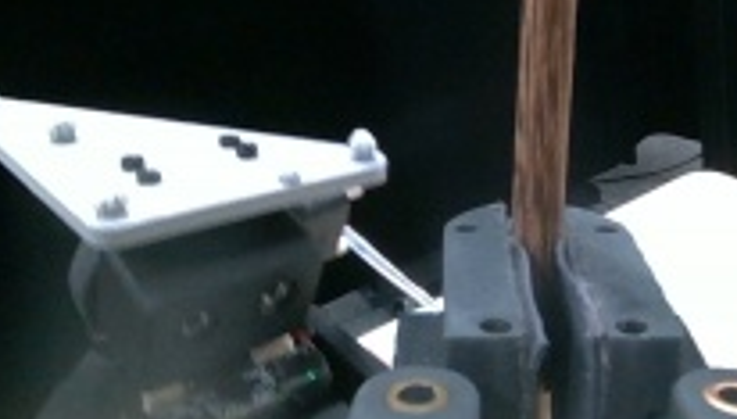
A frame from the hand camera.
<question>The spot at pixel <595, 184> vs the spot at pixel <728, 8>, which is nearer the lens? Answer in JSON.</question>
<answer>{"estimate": "spot at pixel <728, 8>"}</answer>
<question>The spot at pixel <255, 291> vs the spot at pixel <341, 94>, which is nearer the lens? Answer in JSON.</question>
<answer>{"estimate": "spot at pixel <255, 291>"}</answer>
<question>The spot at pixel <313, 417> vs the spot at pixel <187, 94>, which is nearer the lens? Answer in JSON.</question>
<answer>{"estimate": "spot at pixel <313, 417>"}</answer>
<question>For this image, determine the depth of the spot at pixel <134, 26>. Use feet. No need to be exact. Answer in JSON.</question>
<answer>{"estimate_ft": 4}</answer>
